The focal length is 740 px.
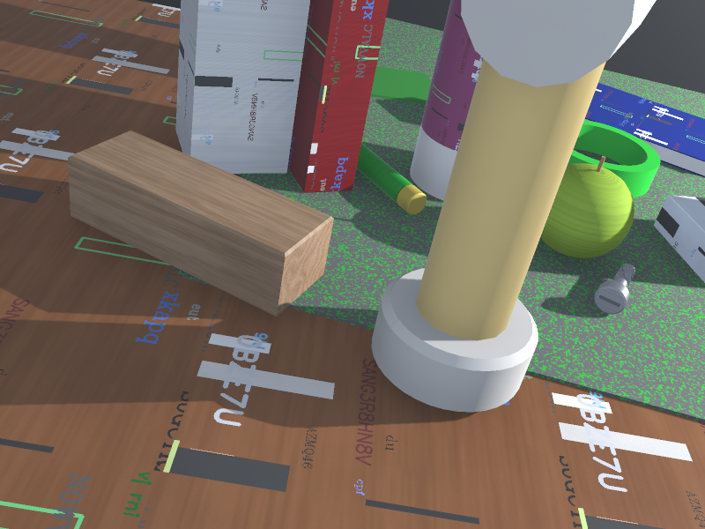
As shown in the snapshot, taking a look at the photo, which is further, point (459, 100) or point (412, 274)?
point (459, 100)

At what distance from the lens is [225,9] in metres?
0.446

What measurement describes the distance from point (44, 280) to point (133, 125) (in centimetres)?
19.9

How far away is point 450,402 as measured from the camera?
35.1cm

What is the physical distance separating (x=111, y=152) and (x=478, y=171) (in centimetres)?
22.7

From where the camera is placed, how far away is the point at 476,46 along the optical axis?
0.899ft

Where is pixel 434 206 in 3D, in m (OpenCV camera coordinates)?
(0.058, -0.041, 0.527)

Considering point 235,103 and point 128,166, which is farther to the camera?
point 235,103

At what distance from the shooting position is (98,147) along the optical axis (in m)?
0.428

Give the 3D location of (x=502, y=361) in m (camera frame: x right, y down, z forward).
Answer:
(0.070, 0.046, 0.344)

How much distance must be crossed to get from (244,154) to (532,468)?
287mm

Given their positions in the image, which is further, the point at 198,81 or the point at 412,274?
the point at 198,81

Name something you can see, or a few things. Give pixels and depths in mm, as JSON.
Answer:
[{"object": "marker", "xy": [390, 182], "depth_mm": 516}, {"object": "tile", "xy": [400, 85], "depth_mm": 710}, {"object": "bolt", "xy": [615, 291], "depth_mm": 442}, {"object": "block", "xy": [201, 219], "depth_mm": 388}]

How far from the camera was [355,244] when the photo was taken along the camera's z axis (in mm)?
468

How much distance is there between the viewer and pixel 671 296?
48.2 cm

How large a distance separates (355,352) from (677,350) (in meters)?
0.195

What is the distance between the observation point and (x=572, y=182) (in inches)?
18.51

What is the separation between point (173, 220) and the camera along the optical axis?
398 millimetres
